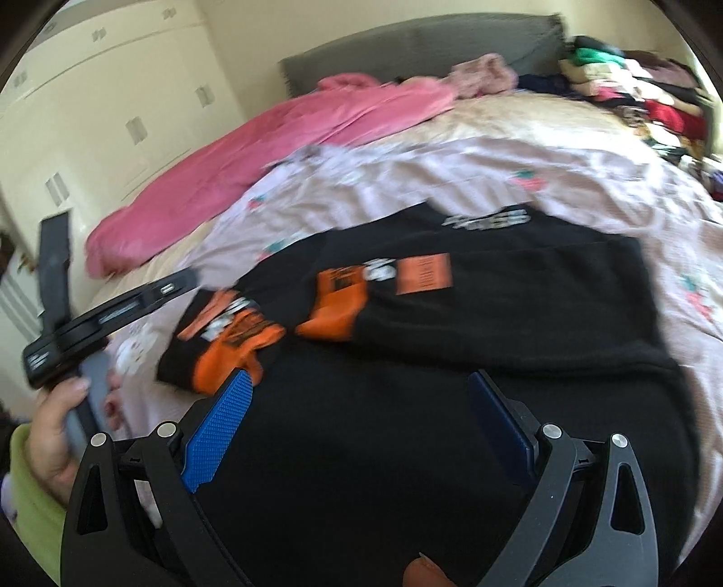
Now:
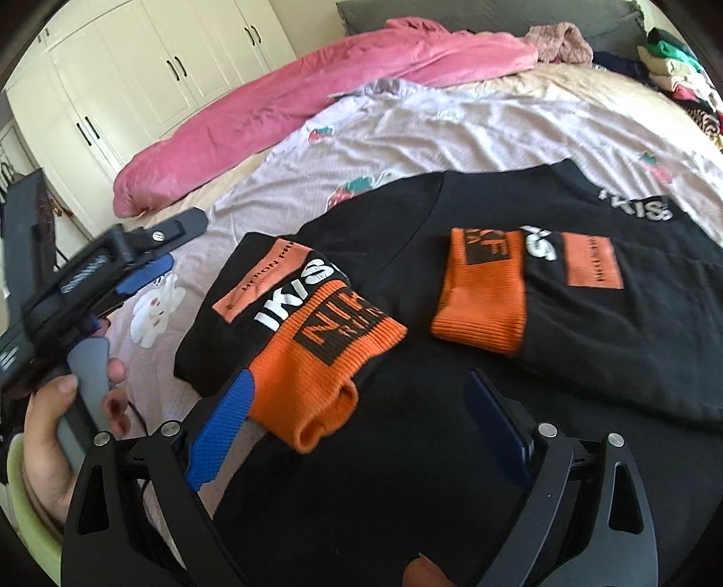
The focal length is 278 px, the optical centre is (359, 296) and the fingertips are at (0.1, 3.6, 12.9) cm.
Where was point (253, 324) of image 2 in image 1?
[201, 339]
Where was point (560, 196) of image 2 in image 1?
[411, 231]
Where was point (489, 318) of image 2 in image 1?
[333, 322]
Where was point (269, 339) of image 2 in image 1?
[208, 346]
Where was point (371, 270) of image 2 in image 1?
[270, 303]
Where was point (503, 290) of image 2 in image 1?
[346, 304]
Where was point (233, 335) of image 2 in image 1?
[189, 348]
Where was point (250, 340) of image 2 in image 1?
[199, 348]
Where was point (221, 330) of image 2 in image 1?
[183, 347]
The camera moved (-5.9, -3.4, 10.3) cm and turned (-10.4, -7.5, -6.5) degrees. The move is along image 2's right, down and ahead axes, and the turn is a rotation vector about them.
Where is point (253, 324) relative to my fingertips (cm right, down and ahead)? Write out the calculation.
In image 1: (201, 339)
Lens distortion: too large to triangulate
Estimated depth: about 14.6 cm
Right of the camera: about -5.9 cm
Down from the camera: about 1.6 cm
From the fingertips = (right, down, depth) - fingertips = (-5.9, 1.6, 14.6) - (0.1, 3.6, 12.9) = (-6.0, -2.0, 1.7) cm
Between the fingers? no
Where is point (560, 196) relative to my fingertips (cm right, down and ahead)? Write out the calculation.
In image 1: (411, 231)
Lens distortion: too large to triangulate
Estimated depth: about 17.5 cm
Right of the camera: about 16.7 cm
Down from the camera: about -8.3 cm
From the fingertips = (right, down, depth) - fingertips = (16.7, -8.3, 17.5) - (0.1, 3.6, 12.9) = (16.6, -11.9, 4.6) cm
Between the fingers? no
